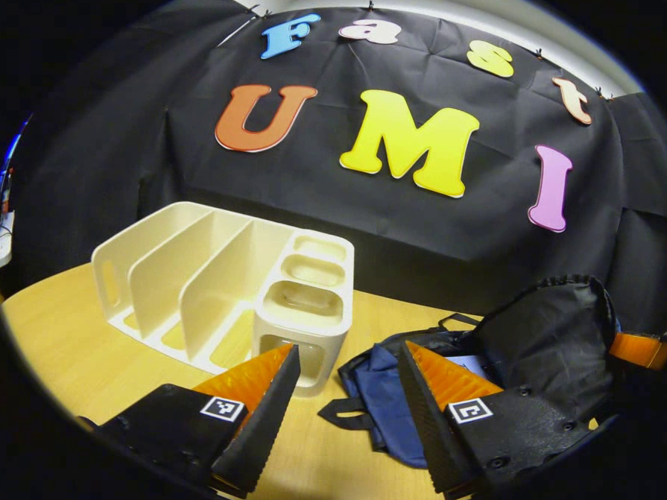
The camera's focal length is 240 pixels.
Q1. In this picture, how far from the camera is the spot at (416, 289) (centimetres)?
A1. approximately 48 centimetres

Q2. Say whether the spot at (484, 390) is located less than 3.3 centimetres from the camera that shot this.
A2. no

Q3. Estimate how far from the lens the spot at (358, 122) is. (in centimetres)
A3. approximately 42 centimetres

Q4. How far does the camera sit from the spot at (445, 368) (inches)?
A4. approximately 4 inches

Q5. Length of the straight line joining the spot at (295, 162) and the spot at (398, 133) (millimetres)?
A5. approximately 220 millimetres

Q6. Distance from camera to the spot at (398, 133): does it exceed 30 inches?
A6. no

